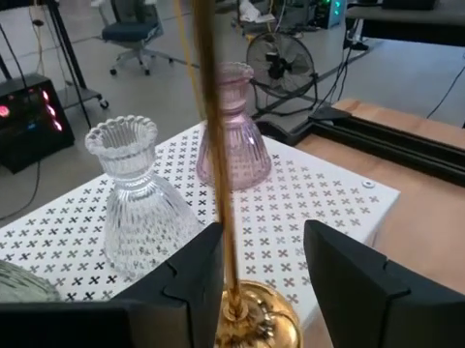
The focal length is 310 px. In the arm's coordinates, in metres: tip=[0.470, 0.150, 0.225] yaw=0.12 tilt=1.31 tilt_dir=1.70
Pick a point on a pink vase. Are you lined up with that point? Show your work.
Pink vase: at (235, 135)
Going straight down, the gripper lands at: (255, 340)
Offset right in the image ≈ -0.009 m
Offset up in the image ≈ 0.150 m
Image right, in the arm's axes = (cos(yaw), sin(yaw)) = (cos(0.12), sin(0.12)) = (0.993, 0.120)
Image up, in the arm's axes = (-sin(yaw), cos(yaw)) = (-0.120, 0.993)
Move = offset right × image right + offset up × image up = -0.009 × (0.993, 0.120) + 0.150 × (-0.120, 0.993) = (-0.027, 0.148) m
New position = tip + move = (0.470, 0.150) + (-0.027, 0.148) = (0.443, 0.298) m
Length of the move = √((-0.027)² + 0.148²) = 0.150 m
Lined up (within 0.02 m)? 0.150 ≥ 0.02, so no
